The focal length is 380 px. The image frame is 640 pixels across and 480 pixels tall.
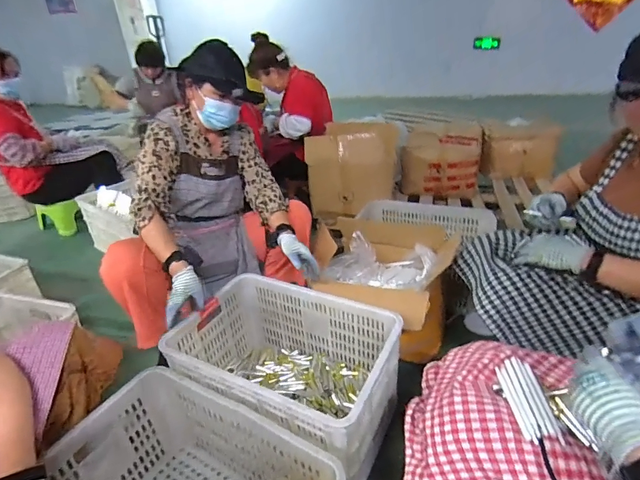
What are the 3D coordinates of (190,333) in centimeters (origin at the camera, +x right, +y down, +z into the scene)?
(-34.3, 24.7, 100.5)

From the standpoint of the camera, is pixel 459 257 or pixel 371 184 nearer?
pixel 459 257

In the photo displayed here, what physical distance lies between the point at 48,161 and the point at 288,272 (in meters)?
1.432

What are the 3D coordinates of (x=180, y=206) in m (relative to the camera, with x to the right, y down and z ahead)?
(-0.440, -0.105, 1.205)

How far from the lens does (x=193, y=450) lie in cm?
97.8

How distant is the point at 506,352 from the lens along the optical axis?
70.1 cm

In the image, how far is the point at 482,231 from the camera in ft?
4.869

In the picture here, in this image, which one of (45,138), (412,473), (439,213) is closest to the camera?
(412,473)

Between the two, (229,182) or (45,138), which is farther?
(45,138)

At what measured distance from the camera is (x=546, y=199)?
3.269ft

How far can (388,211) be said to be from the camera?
5.475 ft

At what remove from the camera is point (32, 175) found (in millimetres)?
1893

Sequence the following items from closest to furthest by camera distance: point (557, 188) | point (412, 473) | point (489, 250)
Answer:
1. point (412, 473)
2. point (489, 250)
3. point (557, 188)

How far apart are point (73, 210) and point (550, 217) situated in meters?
2.211

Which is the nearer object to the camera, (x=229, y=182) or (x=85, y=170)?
(x=229, y=182)

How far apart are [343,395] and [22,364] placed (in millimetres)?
701

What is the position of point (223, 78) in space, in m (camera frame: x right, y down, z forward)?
(-0.279, -0.468, 1.101)

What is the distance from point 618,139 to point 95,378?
1.418m

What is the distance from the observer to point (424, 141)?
197.3 cm

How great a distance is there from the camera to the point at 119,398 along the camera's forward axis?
0.823 meters

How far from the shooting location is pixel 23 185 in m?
1.874

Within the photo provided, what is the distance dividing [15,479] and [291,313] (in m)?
0.683

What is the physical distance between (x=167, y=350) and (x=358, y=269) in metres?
0.625
